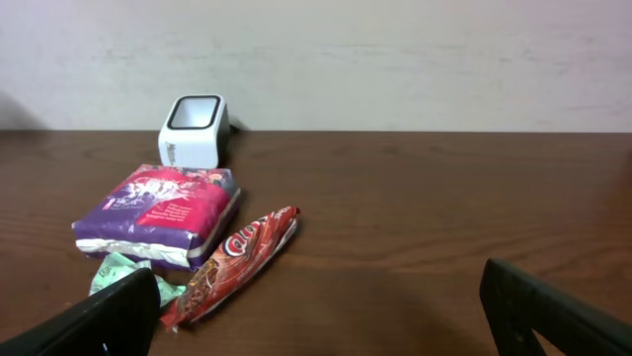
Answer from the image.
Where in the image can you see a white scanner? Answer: 195,130
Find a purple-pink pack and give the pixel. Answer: 159,212
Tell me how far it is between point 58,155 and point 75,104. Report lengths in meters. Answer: 0.129 m
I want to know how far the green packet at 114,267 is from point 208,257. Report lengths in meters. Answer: 0.081 m
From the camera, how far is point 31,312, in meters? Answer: 0.283 m
